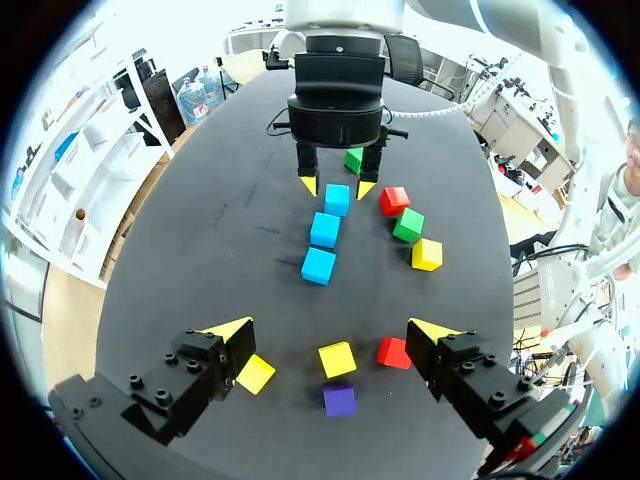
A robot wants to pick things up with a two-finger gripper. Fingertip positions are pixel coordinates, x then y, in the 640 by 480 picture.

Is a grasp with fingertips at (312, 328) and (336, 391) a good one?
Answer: No

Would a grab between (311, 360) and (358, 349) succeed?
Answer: Yes

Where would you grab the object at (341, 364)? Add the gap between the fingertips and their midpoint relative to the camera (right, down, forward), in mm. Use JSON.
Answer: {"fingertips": [[312, 363], [358, 350]], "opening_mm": 52, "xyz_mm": [6, 122, 205]}

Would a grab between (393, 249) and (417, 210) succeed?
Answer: Yes

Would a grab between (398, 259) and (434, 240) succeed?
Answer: No

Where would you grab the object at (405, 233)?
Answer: [[387, 224], [421, 233]]

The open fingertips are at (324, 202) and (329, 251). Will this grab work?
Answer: No

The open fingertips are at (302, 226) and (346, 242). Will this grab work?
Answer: Yes

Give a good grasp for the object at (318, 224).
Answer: [[304, 230], [344, 239]]

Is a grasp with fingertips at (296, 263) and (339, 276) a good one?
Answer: Yes

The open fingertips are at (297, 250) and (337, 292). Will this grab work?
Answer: Yes

